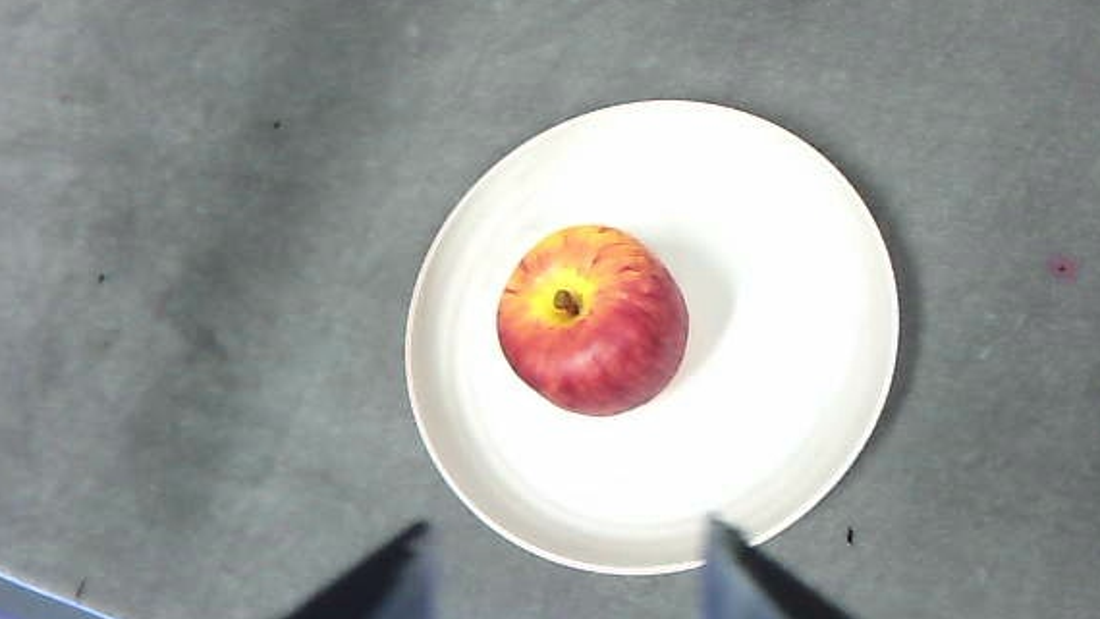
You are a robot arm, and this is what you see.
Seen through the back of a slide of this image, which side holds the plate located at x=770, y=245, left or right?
Left.
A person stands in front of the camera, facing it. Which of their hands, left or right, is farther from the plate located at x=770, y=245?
Right.
